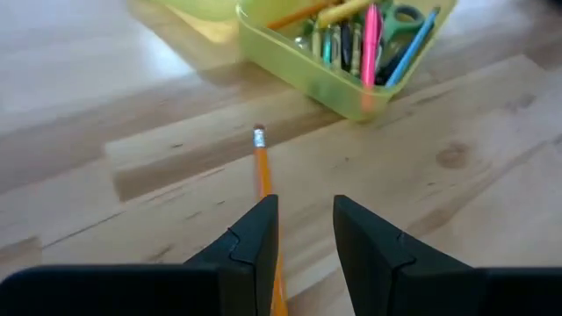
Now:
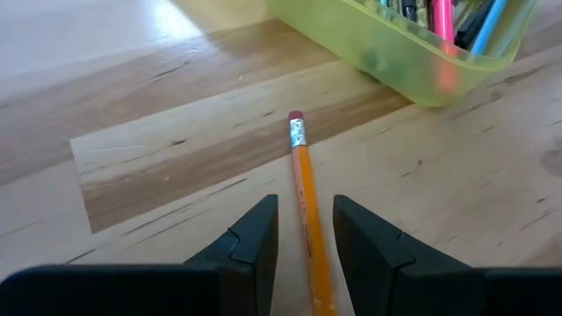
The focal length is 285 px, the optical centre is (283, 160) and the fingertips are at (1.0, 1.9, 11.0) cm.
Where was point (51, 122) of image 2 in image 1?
[90, 133]
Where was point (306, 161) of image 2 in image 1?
[264, 158]
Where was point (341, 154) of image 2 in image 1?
[290, 153]
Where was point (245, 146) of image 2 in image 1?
[222, 148]
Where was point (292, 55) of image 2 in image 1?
[260, 85]
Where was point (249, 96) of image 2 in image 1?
[227, 115]
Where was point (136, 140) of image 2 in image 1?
[149, 144]
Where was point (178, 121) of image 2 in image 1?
[177, 131]
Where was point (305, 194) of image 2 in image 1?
[263, 180]
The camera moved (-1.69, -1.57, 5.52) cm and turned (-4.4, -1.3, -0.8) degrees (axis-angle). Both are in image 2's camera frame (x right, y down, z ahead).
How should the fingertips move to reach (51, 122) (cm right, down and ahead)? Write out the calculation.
Same point in image 1: (90, 133)
Lens distortion: small
Corrected for the turn = (90, 133) rotated by (4.4, 1.3, 0.8) degrees = (98, 109)
Disparity in x = 98 - 51 = 47 px
Pixels from centre = 98 - 283 = -185 px
Depth = (focal length * move right - pixels from centre * move ahead) / disparity = (285 * (-1.69) - (-185) * 5.52) / 47 = (-481.65 - (-1021.2)) / 47 = 539.55 / 47 = 11.5 cm
Right of the camera = (x - centre x) * depth / focal length = (51 - 283) * 11.5 / 285 = -9.4 cm
Down from the camera = (y - centre y) * depth / focal length = (122 - 160) * 11.5 / 285 = -1.5 cm
Offset = (right, down, depth) - fingertips = (-9.4, -1.5, 11.5) - (1.0, 1.9, 11.0) = (-10.4, -3.4, 0.5) cm
If I closed now, would that point be between the fingertips? no
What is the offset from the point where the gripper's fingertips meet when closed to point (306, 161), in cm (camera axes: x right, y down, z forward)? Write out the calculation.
Same point in image 1: (264, 158)
Lens distortion: small
Corrected for the turn = (264, 158) rotated by (4.4, 1.3, 0.8) degrees = (271, 136)
Disparity in x = 271 - 306 = -35 px
Pixels from centre = 271 - 283 = -12 px
Depth = (focal length * move right - pixels from centre * move ahead) / disparity = (285 * (-1.69) - (-12) * 5.52) / (-35) = (-481.65 - (-66.24)) / (-35) = -415.41 / (-35) = 11.9 cm
Right of the camera = (x - centre x) * depth / focal length = (306 - 283) * 11.9 / 285 = 1.0 cm
Down from the camera = (y - centre y) * depth / focal length = (161 - 160) * 11.9 / 285 = 0.0 cm
Offset = (right, down, depth) - fingertips = (1.0, 0.0, 11.9) - (1.0, 1.9, 11.0) = (0.0, -1.9, 0.9) cm
If I closed now, would that point be between the fingertips? no
